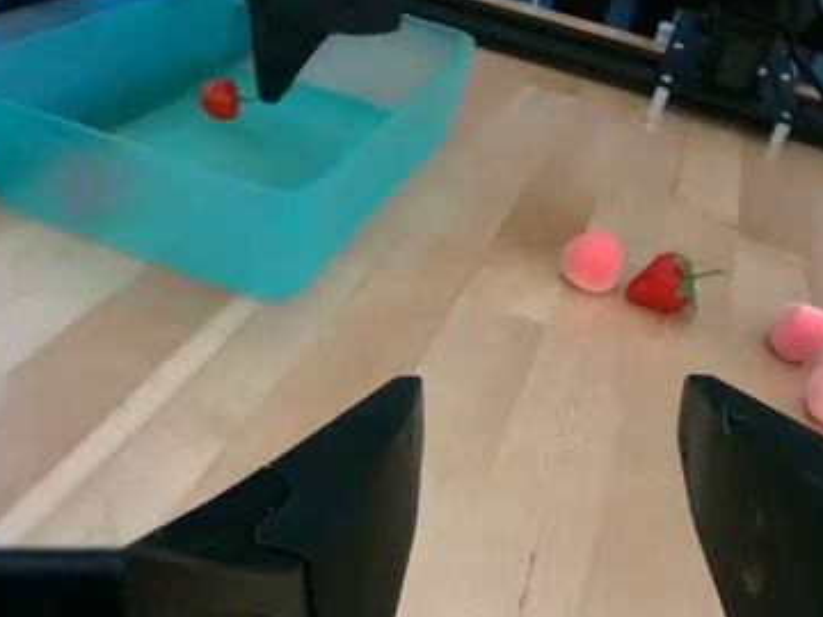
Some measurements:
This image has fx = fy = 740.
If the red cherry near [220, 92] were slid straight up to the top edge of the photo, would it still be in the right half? no
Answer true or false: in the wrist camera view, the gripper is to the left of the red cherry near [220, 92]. false
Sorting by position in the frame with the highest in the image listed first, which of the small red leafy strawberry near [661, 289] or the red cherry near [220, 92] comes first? the red cherry
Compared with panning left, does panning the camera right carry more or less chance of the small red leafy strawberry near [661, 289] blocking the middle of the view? more
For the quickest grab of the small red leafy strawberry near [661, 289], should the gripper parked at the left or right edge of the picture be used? right
